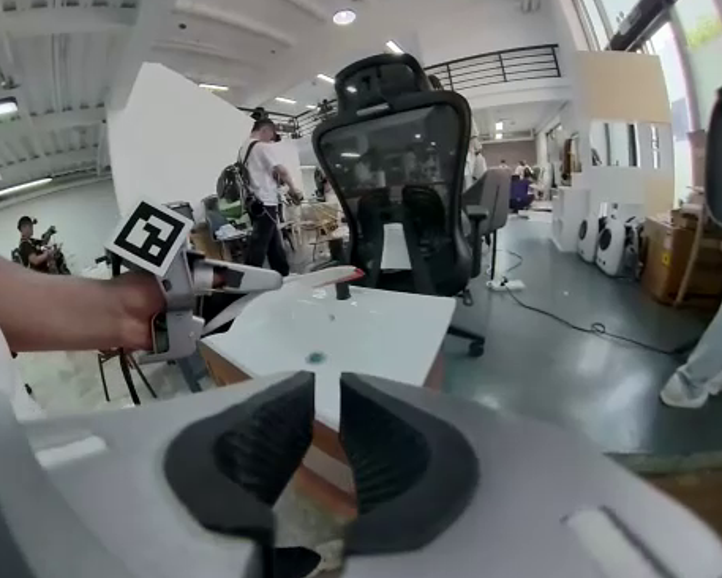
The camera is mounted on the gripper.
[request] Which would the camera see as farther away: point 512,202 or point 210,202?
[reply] Point 512,202
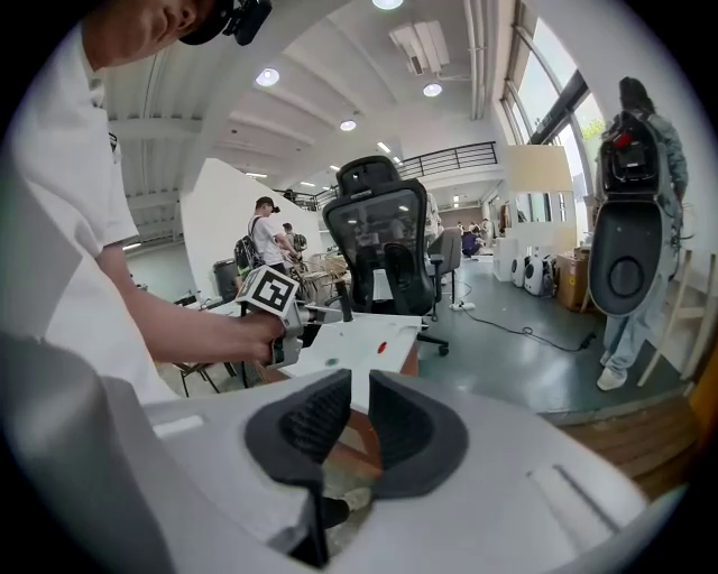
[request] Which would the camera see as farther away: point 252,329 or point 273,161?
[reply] Point 273,161
